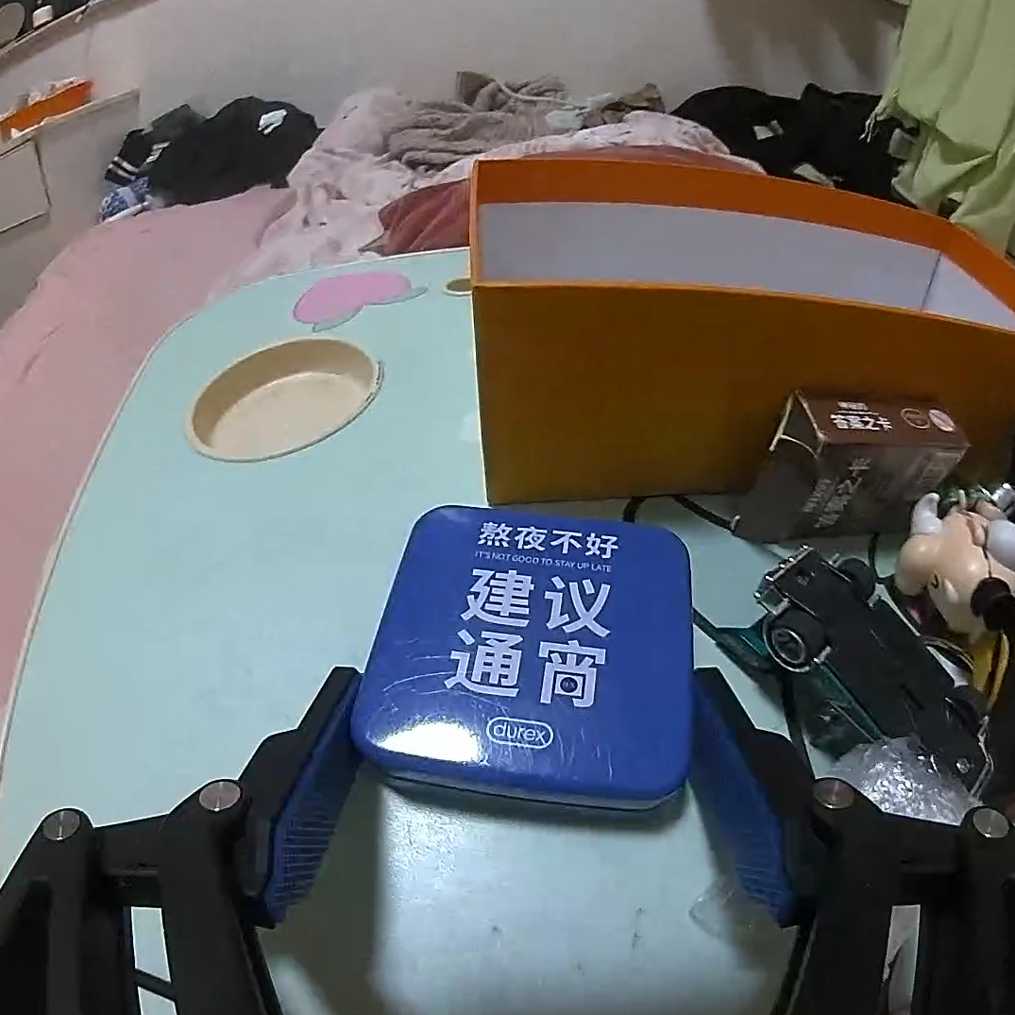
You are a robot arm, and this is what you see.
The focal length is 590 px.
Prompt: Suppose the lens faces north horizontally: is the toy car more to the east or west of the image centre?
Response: east

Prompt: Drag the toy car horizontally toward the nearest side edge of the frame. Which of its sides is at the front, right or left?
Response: right

